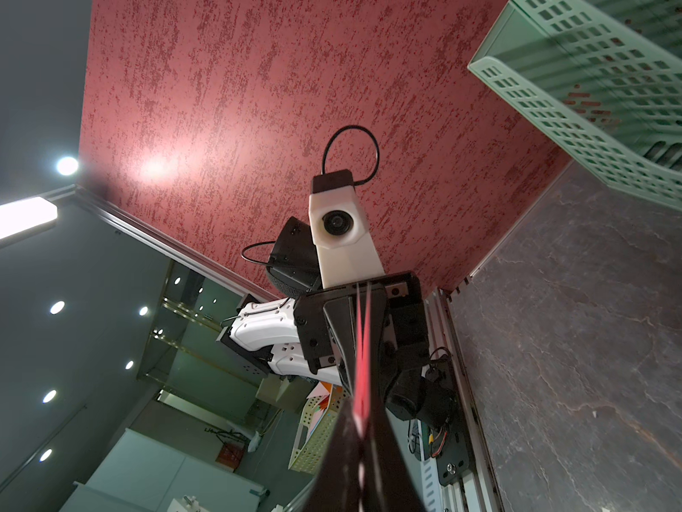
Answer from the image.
Give the 3D distance separating the spot at (368,80) and the spot at (307,92). 12.6 cm
Between the spot at (319,238) and the spot at (368,80), which is nearer the lens? the spot at (319,238)
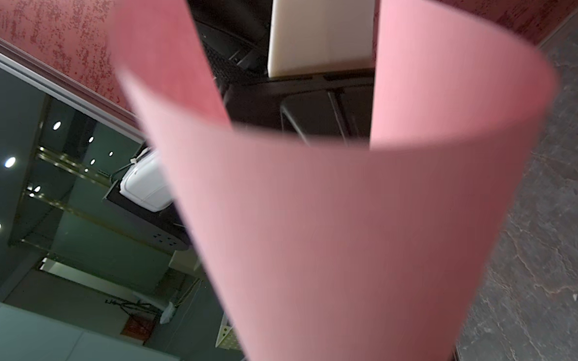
Give the 3D distance separating the spot at (500,248) and the spot at (537,1). 42.4 cm
Between the spot at (138,135) and the spot at (538,195), which is nearer the lens? the spot at (538,195)
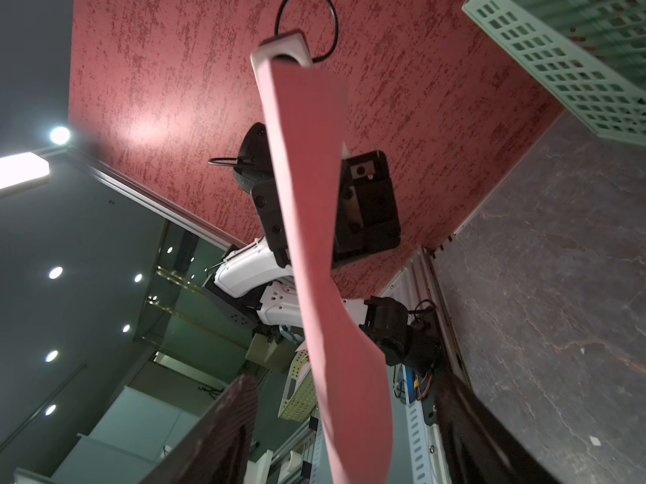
Give the 3D distance separating the spot at (79,123) and the spot at (293,322). 73.6 cm
Between the spot at (507,310) and the spot at (293,322), which is nearer the lens? the spot at (507,310)
